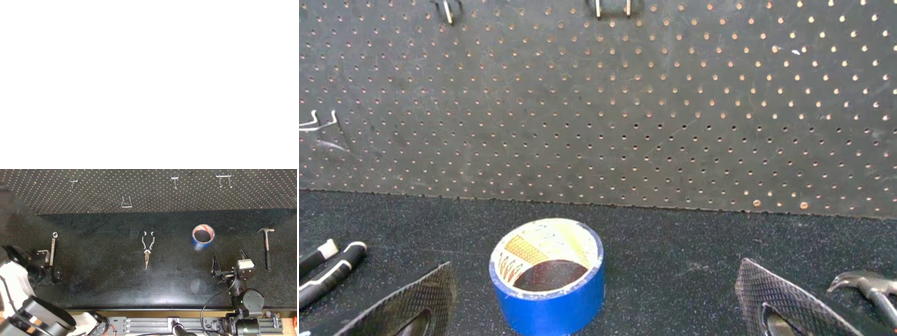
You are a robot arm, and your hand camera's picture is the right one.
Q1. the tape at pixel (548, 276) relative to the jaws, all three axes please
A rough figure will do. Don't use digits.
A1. five centimetres left; fifteen centimetres down; thirteen centimetres forward

